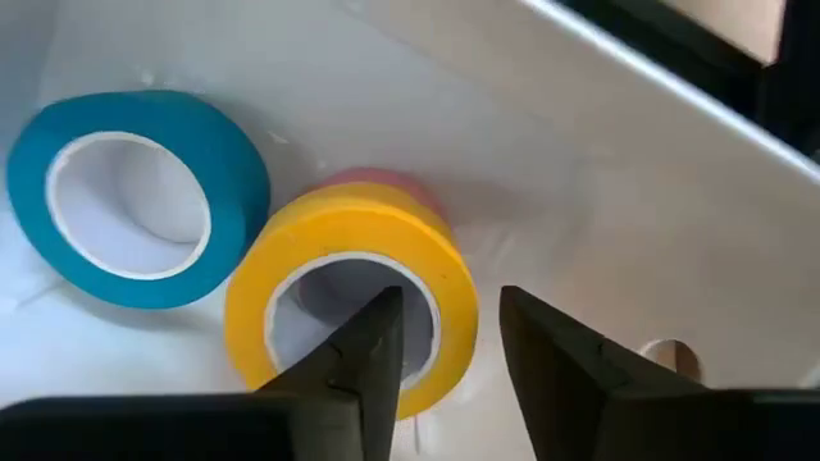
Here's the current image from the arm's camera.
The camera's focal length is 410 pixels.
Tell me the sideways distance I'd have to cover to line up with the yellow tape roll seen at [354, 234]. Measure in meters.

left: 0.024 m

